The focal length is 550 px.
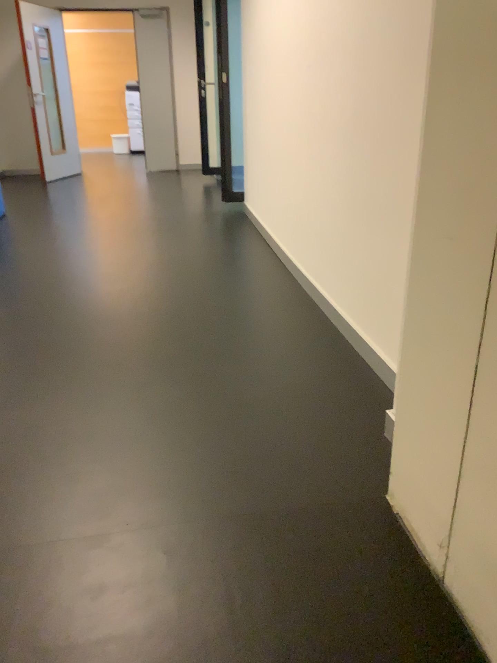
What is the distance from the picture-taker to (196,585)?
1154mm

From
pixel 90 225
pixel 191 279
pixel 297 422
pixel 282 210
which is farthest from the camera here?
pixel 90 225

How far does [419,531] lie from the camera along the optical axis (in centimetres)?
122

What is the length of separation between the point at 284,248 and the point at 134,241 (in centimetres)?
122

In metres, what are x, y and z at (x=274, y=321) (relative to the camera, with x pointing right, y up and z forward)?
(0.12, 0.01, 2.51)

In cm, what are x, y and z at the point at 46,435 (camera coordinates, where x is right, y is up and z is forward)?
(-62, -34, 169)

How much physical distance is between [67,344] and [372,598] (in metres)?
1.65

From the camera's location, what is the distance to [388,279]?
1.86 m

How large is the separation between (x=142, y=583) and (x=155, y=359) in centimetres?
110

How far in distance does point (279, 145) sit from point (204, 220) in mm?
1381

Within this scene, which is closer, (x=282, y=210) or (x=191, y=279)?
(x=191, y=279)

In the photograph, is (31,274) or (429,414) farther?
(31,274)

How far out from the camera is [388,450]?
5.07ft

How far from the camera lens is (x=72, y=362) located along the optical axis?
7.09 feet

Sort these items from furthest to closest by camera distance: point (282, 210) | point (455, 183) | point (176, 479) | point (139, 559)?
point (282, 210) → point (176, 479) → point (139, 559) → point (455, 183)

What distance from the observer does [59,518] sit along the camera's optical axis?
135 cm

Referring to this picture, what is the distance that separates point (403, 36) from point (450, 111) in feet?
2.48

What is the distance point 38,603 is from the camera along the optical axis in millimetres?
1121

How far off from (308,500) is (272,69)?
9.30 ft

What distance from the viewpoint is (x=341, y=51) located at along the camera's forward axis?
84.1 inches

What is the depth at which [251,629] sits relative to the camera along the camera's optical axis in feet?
3.47

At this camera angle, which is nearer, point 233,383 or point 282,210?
point 233,383

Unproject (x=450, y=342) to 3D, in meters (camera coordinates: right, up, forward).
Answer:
(0.37, -0.03, 1.01)
